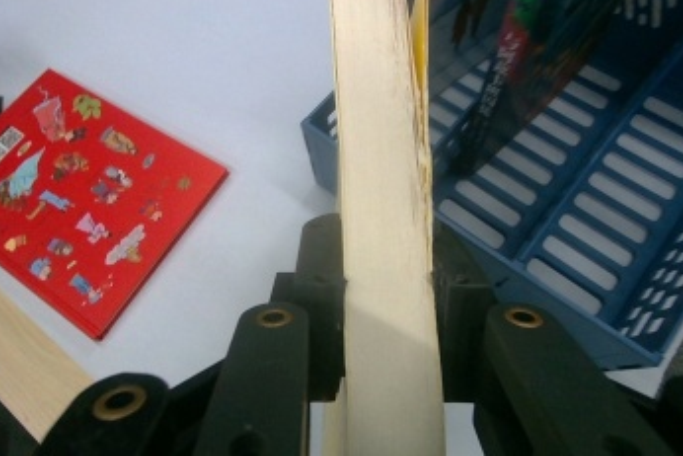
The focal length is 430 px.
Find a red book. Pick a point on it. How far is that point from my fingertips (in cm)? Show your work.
Where the fingertips would meet: pixel (367, 244), depth ≈ 11.2 cm
Red book: pixel (74, 192), depth ≈ 38.5 cm
Ahead = object depth − fingertip depth = 38.5 − 11.2 = 27.3 cm
Right of the fingertips ≈ -24.3 cm
Down from the fingertips ≈ -3.1 cm
Total distance = √(ahead² + right² + down²) = √(27.3² + (-24.3)² + (-3.1)²) = 36.7 cm
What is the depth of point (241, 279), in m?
0.35
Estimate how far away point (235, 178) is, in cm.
38.6
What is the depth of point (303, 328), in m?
0.07
